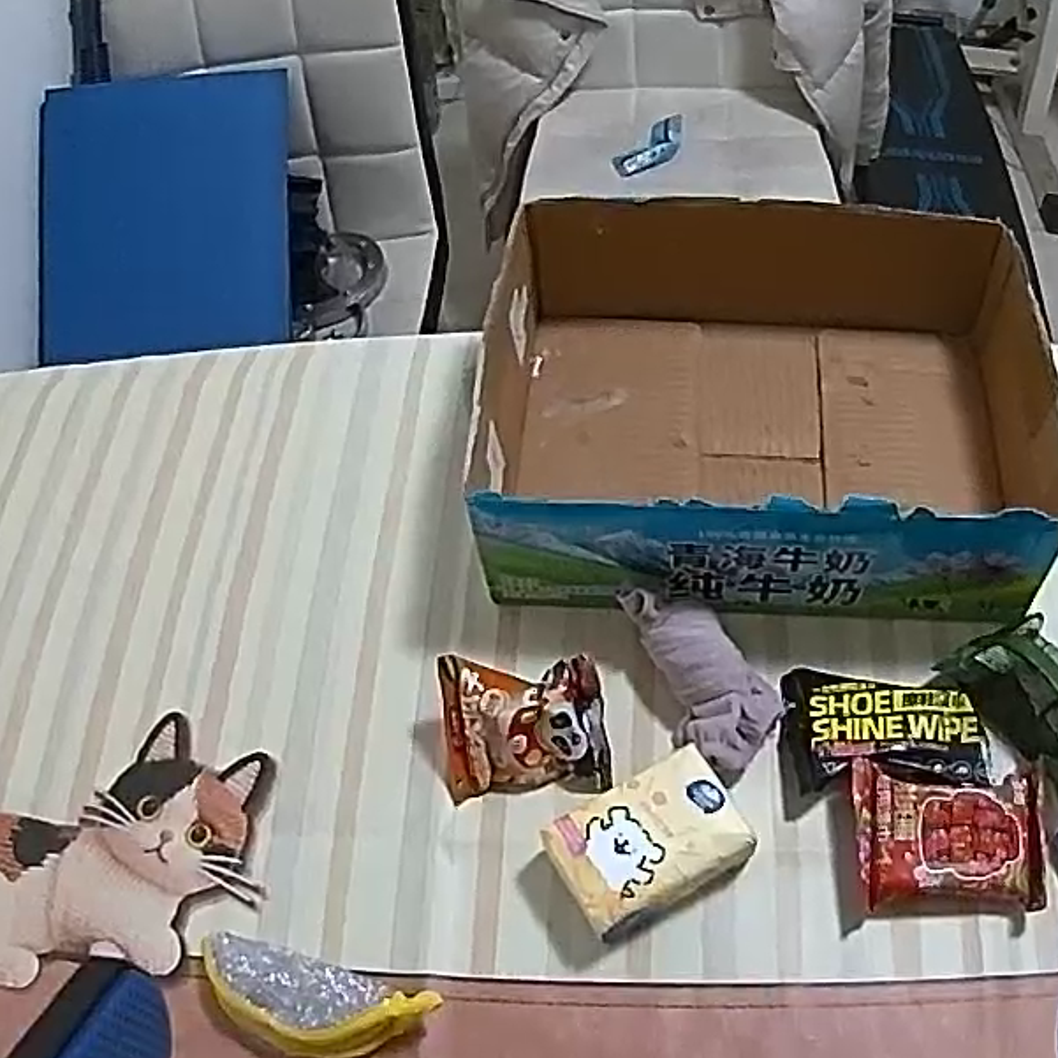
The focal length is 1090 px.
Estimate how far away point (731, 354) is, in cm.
73.1
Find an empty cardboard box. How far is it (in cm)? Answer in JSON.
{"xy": [766, 386], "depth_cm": 71.8}
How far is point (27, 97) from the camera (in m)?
0.928
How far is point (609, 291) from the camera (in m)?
0.709
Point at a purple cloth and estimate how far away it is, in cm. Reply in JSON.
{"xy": [706, 683], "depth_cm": 59.1}
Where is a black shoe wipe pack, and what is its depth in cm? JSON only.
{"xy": [877, 726], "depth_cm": 58.4}
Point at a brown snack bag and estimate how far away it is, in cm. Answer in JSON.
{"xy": [520, 726], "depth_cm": 56.7}
